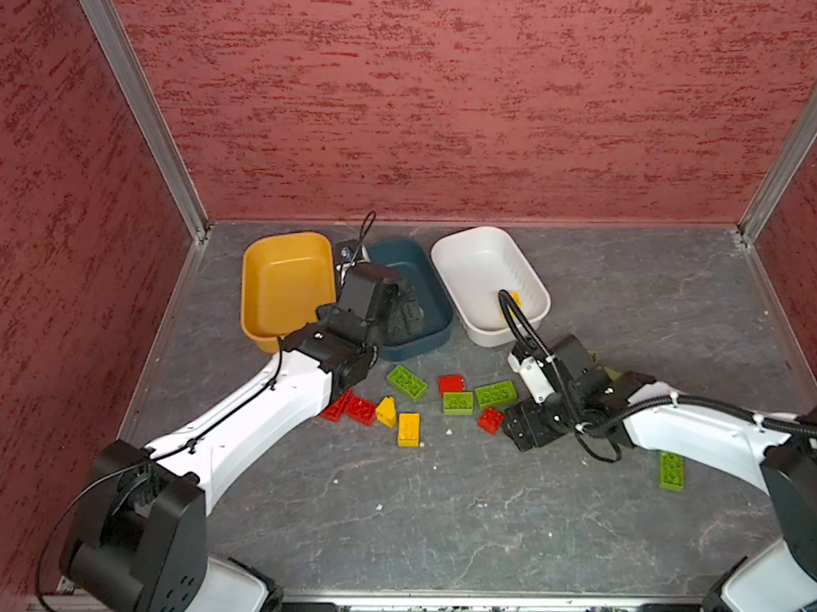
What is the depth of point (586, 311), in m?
1.098
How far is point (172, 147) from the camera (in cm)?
111.9
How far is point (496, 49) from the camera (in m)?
0.959
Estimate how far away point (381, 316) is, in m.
0.681
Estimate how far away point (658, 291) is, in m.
1.133
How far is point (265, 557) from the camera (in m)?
0.816
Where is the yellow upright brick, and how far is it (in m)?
(409, 424), 0.942 m
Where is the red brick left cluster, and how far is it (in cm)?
(361, 412), 94.6 cm
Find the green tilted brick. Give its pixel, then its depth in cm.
(400, 376), 98.5 cm
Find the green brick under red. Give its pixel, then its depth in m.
(452, 402), 0.959 m
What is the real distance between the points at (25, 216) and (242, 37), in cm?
42.7
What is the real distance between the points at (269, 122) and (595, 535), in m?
0.891
